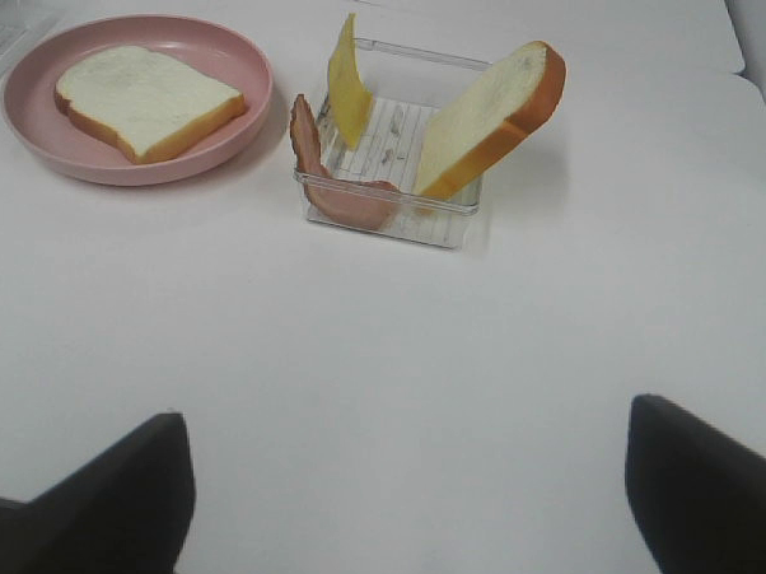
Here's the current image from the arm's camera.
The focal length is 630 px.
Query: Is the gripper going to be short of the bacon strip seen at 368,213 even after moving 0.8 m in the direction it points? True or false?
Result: false
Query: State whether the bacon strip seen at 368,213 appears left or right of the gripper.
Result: left
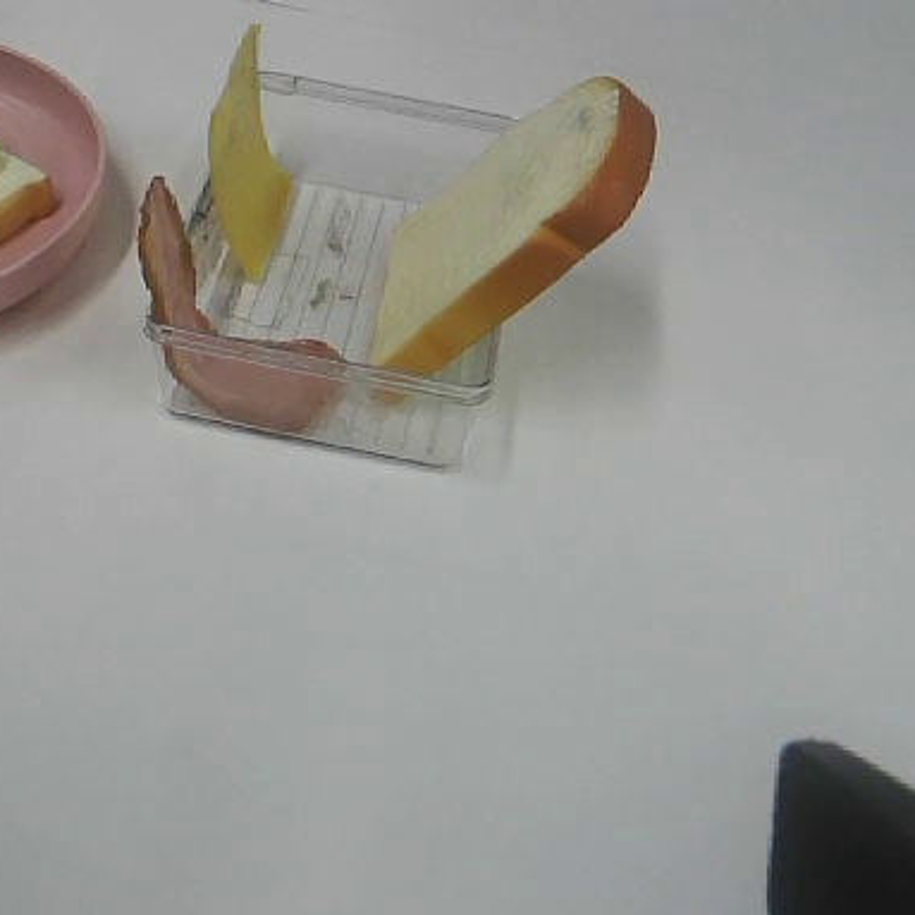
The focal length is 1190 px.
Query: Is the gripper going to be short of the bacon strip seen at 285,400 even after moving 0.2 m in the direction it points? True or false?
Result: true
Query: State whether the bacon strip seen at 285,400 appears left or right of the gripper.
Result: left
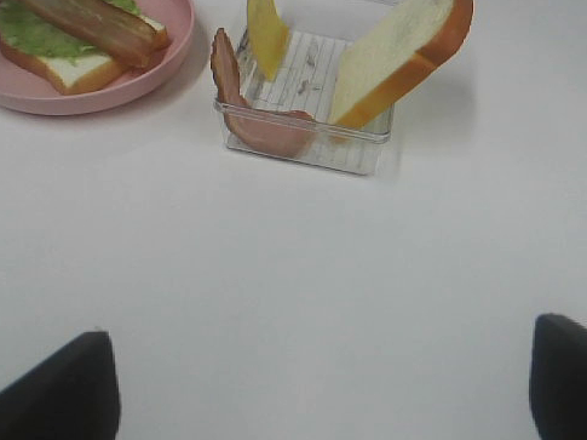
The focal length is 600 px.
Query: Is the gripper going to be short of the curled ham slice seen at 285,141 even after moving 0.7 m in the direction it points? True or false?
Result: false
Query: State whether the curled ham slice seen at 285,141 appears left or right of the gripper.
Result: left
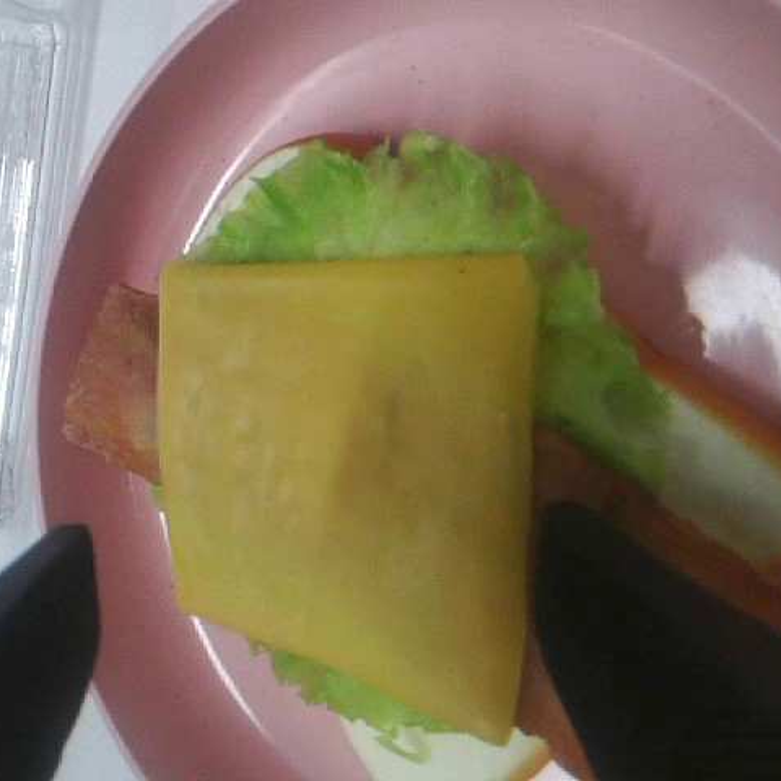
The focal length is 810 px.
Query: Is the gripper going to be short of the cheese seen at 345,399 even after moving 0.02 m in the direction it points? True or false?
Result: true
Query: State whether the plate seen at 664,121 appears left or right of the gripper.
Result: right
